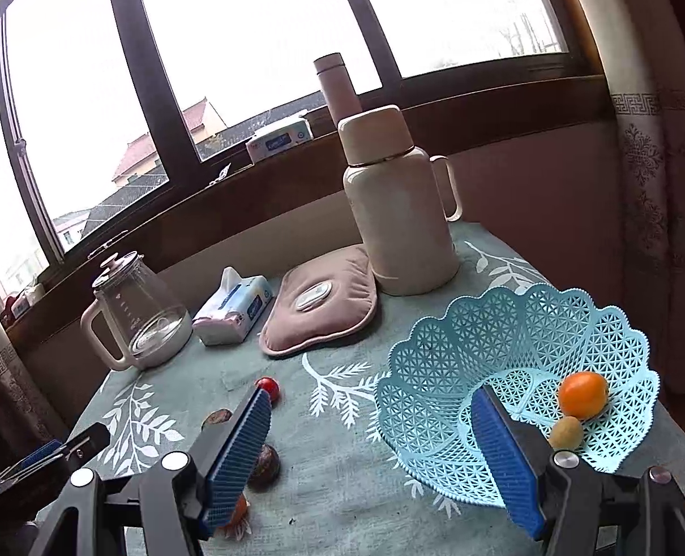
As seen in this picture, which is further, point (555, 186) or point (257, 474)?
point (555, 186)

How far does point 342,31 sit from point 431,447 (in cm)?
82.8

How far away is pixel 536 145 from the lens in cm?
64.3

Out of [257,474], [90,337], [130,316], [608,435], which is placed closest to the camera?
[608,435]

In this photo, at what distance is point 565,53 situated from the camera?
632mm

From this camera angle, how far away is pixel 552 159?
0.653m

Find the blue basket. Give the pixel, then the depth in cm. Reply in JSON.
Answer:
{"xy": [428, 361], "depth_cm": 30.0}

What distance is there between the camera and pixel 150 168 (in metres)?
0.785

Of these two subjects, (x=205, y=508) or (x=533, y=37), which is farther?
(x=533, y=37)

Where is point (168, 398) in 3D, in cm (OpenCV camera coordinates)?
(-25.9, 17.1, 44.5)

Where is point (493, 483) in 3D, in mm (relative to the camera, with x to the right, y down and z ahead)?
(101, 139, 189)

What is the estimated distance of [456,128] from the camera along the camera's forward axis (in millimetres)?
630

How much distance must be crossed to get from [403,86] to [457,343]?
62.3cm

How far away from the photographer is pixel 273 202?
678mm

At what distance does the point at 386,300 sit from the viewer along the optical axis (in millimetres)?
471

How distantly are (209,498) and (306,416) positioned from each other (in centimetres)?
27.9

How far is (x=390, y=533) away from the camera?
0.645 feet

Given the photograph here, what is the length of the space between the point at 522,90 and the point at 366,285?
551 millimetres
